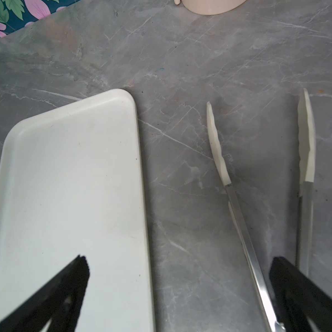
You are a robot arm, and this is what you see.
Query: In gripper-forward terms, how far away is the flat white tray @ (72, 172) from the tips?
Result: The fingertips would draw level with the flat white tray @ (72, 172) after a forward move of 6 inches.
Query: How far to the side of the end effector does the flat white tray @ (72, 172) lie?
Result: Lining my fingers up with the flat white tray @ (72, 172) takes a sideways move of 6 inches to the left.
